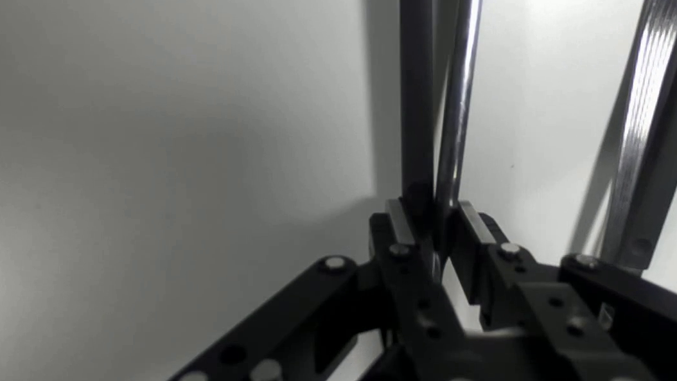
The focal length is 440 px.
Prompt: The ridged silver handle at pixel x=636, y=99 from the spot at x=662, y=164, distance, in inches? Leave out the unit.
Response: 1.1

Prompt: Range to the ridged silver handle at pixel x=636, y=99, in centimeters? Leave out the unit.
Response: 16.1

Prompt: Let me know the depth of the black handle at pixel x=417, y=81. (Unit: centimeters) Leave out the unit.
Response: 15.3

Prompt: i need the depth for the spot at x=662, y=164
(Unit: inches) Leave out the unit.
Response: 6.5

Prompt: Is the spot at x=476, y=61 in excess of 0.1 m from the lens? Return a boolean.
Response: True

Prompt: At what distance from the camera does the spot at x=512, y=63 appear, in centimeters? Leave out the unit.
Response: 15.8

